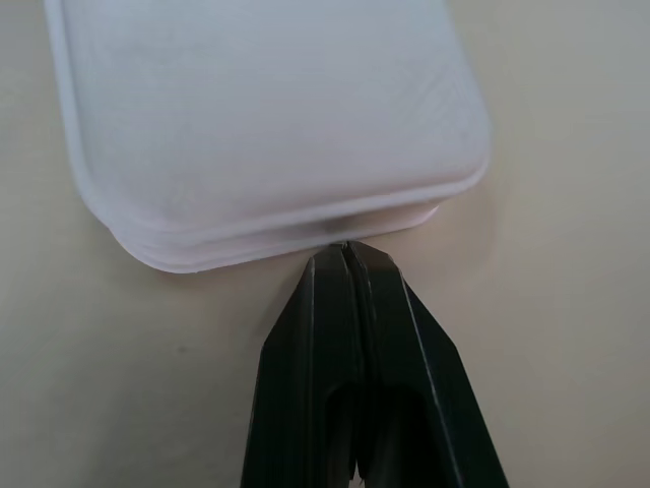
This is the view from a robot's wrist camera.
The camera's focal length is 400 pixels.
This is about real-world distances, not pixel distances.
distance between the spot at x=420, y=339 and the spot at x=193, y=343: 52 mm
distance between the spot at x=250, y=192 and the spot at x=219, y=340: 35 mm
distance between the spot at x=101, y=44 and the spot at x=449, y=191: 81 mm
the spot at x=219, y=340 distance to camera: 90 mm
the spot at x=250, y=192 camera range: 77 mm
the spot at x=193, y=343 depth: 89 mm
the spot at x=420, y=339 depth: 62 mm
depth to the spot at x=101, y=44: 81 mm
